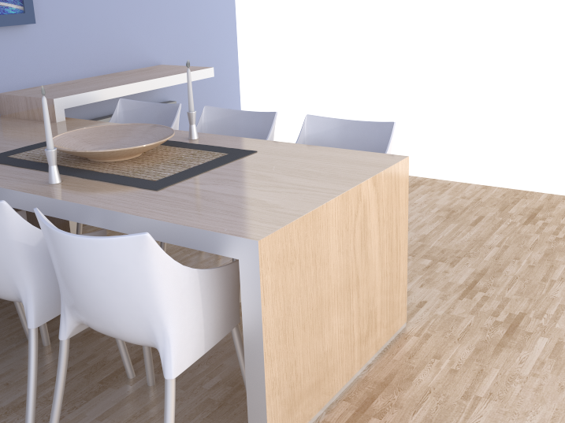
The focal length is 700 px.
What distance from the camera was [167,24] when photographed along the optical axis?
15.6 feet

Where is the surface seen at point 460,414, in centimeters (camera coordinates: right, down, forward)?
(58, 66, 231)

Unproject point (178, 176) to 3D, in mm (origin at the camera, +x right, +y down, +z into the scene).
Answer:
(-370, -124, 2486)

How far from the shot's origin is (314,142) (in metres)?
3.15

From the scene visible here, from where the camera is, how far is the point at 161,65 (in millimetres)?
4718

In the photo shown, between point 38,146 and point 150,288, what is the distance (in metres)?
1.48

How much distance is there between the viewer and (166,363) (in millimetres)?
1895

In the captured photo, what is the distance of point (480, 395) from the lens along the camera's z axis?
2411mm

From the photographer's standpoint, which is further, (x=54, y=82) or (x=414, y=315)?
(x=54, y=82)

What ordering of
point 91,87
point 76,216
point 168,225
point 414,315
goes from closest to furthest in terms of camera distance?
point 168,225, point 76,216, point 414,315, point 91,87

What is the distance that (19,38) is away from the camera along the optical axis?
12.5ft

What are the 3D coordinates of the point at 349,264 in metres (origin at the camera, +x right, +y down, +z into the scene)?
(0.22, 0.18, 2.36)

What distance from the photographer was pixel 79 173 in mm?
2575

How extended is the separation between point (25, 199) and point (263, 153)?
0.91 m

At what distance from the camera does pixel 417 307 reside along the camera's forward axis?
3.04 metres

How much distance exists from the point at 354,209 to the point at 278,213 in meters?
0.35

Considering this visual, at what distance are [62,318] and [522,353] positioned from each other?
1665 millimetres

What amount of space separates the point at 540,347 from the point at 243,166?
1.32m

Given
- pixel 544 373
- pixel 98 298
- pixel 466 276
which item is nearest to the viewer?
pixel 98 298

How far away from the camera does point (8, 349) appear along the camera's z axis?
9.27ft

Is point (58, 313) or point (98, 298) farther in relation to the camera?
point (58, 313)

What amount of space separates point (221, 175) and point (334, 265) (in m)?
0.55

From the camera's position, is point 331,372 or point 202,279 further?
point 331,372
